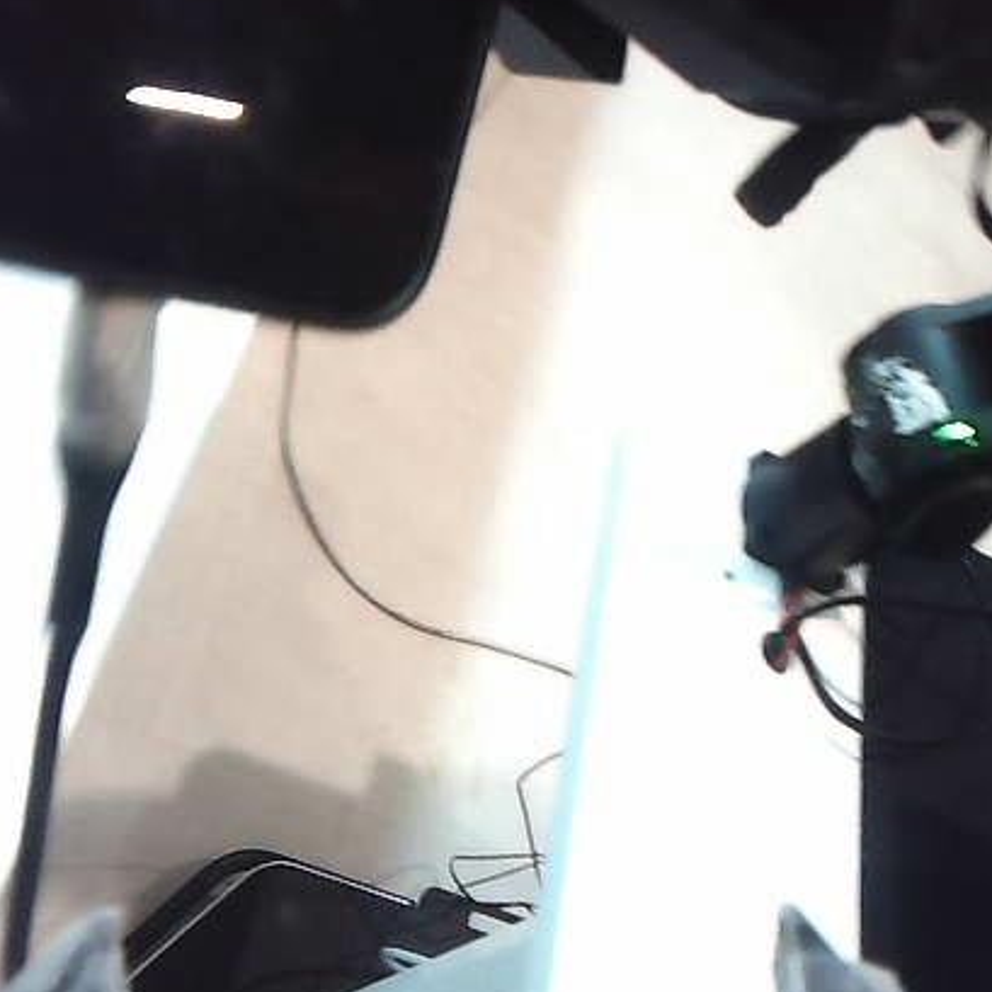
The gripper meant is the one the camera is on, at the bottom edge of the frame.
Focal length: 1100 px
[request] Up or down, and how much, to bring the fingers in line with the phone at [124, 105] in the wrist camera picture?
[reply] up by 6.0cm
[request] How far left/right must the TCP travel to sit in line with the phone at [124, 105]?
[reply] left by 3.6cm
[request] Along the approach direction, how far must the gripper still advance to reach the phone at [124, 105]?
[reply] 5.6cm
